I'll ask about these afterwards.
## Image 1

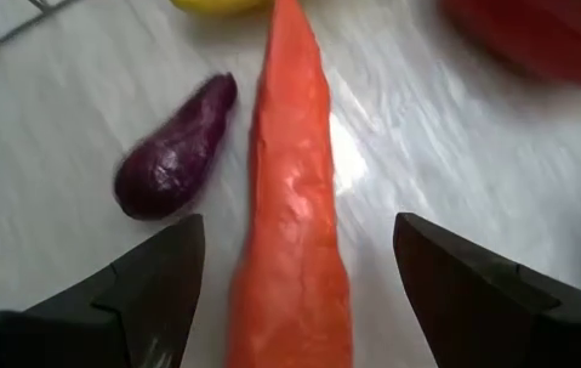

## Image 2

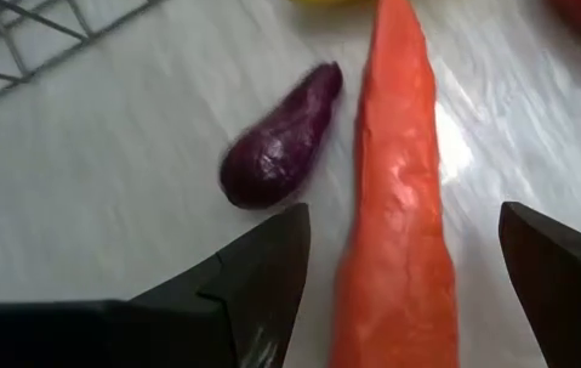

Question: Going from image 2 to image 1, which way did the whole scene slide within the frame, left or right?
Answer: Left.

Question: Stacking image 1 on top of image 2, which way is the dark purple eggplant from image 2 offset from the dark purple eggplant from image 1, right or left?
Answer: Right.

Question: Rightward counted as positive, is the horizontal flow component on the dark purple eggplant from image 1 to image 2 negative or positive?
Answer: Positive.

